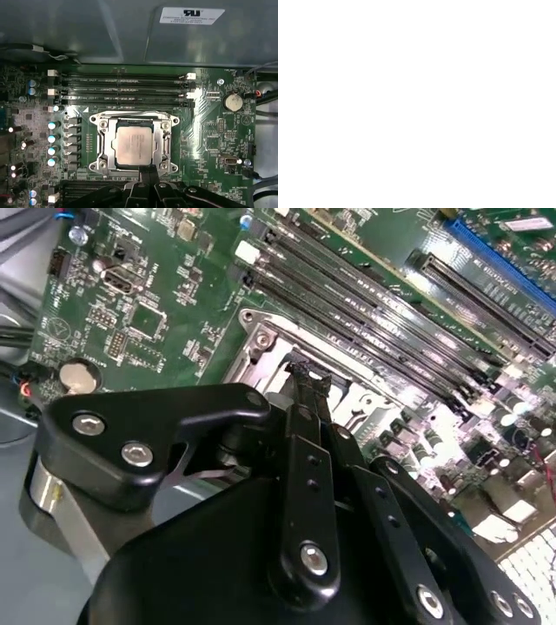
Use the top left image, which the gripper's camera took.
(1) Tell me how far into the scene the cpu cover located at (133,126) sits, measured from the camera. Give it in inches. Just the number.
Solution: 7.6
(2) Please work out how wide the coin cell battery located at (232,102) is. Give it in inches. Just the number.
Solution: 0.9
(3) Estimate depth: the coin cell battery located at (232,102). Give it in inches. Just the number.
Solution: 7.7
(4) what's the real distance the coin cell battery located at (232,102) to the cpu cover located at (133,126)
Give it in inches. Just the number.
Solution: 4.6
